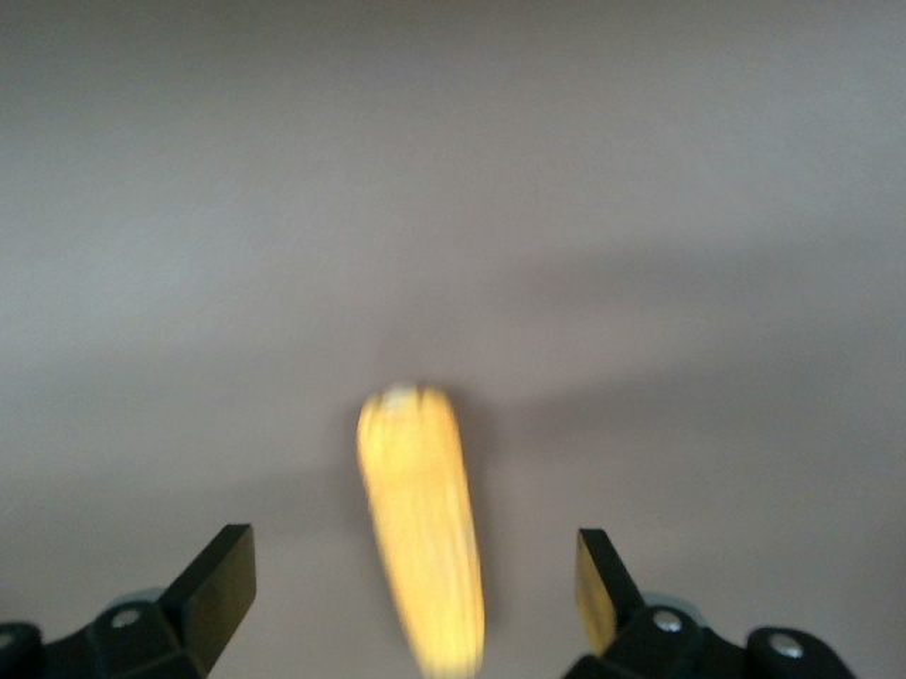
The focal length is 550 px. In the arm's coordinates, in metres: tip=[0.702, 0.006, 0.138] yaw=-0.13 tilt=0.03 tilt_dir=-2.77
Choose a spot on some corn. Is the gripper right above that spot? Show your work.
Corn: at (422, 529)
Spot straight below the gripper: (437, 437)
Offset right in the picture ≈ -0.008 m
Offset up in the picture ≈ -0.046 m
Picture right, in the arm's axes = (cos(yaw), sin(yaw)) = (cos(-0.13), sin(-0.13)) = (0.992, -0.130)
Picture up, in the arm's axes = (-sin(yaw), cos(yaw)) = (0.130, 0.992)
Move = offset right · picture right + offset up · picture up = -0.008 · (0.992, -0.130) + (-0.046) · (0.130, 0.992) = (-0.014, -0.045) m
New position = tip + move = (0.702, 0.006) + (-0.014, -0.045) = (0.688, -0.039) m
Distance to move = √((-0.014)² + (-0.045)²) = 0.047 m
Lined up (within 0.02 m)? 0.047 ≥ 0.02, so no
